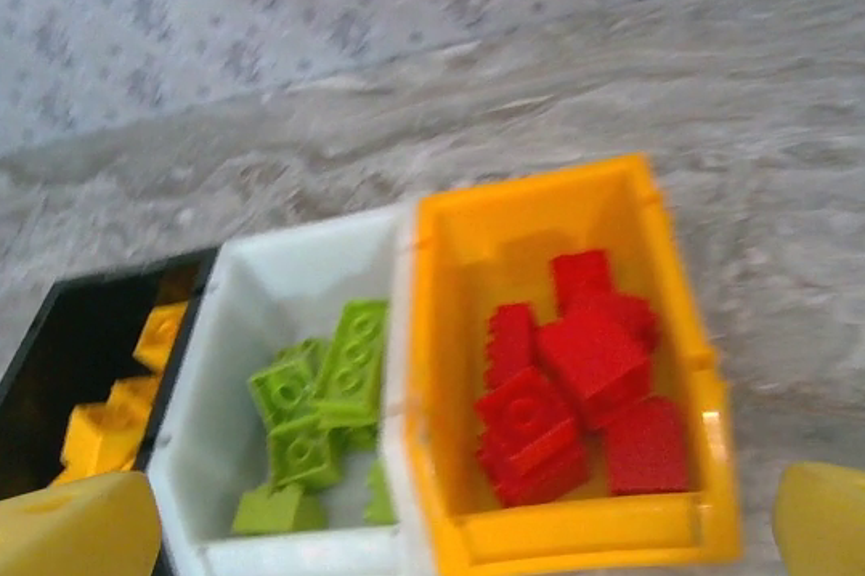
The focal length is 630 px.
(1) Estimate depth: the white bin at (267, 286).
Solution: 14.9 inches.
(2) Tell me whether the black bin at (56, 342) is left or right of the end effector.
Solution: Left.
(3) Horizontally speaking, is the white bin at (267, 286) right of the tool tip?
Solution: No.
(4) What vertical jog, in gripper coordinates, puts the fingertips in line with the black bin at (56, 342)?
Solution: 5.2 inches down.
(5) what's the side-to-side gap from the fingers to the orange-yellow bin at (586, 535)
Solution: 1.9 inches right.
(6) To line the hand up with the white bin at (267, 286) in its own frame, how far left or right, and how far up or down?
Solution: 4.6 inches left, 4.1 inches down.
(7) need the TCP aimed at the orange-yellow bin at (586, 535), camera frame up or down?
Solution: Down.
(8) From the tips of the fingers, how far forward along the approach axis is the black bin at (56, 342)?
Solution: 9.8 inches.
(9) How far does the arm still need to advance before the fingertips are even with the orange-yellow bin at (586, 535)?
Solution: 4.1 inches.
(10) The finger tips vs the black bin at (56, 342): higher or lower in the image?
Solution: Lower.
